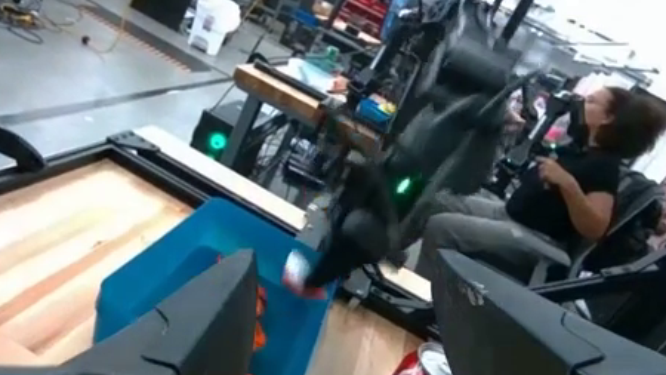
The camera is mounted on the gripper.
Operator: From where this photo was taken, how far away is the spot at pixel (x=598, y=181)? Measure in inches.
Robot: 70.6 in
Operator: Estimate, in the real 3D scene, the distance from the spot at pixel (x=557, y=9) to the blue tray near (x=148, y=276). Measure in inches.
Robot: 203.1 in
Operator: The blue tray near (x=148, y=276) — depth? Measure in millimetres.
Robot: 480 mm
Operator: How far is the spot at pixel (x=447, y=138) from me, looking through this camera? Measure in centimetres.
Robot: 37.5 cm
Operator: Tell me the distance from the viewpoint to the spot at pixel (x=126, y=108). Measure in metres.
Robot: 3.140 m
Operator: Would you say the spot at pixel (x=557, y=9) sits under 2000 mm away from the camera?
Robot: nope
